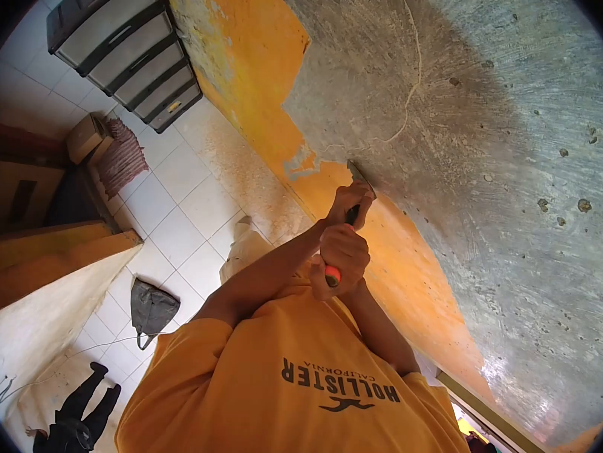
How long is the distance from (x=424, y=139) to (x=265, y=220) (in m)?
1.240

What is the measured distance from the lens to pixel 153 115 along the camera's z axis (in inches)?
40.07

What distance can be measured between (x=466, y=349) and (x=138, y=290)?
1.920 m

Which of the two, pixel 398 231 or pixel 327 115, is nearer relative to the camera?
pixel 327 115

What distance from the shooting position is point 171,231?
134.2cm

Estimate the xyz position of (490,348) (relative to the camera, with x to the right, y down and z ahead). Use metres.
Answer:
(0.597, 0.377, 0.470)

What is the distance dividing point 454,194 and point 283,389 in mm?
351

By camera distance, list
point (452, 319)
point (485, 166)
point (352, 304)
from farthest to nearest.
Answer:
point (452, 319)
point (352, 304)
point (485, 166)

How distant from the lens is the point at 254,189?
1434mm

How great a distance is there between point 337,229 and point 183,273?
53.21 inches

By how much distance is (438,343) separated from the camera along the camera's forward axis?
0.923 metres

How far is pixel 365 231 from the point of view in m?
0.817

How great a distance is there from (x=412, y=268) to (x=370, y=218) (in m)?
0.211

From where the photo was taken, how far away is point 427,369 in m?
1.986

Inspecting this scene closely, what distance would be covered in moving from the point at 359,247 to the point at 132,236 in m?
1.450

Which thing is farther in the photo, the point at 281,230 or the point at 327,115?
the point at 281,230

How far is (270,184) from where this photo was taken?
1.444m

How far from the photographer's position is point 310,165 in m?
0.779

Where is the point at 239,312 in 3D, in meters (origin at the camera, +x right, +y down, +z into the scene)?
(-0.096, 0.132, 0.333)

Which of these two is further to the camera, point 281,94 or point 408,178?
point 281,94

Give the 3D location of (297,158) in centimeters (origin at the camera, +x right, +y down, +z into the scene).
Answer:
(-1.6, -25.3, 84.7)

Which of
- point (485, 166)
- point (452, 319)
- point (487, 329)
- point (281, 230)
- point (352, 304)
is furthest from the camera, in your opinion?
point (281, 230)

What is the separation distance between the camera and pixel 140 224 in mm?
1296
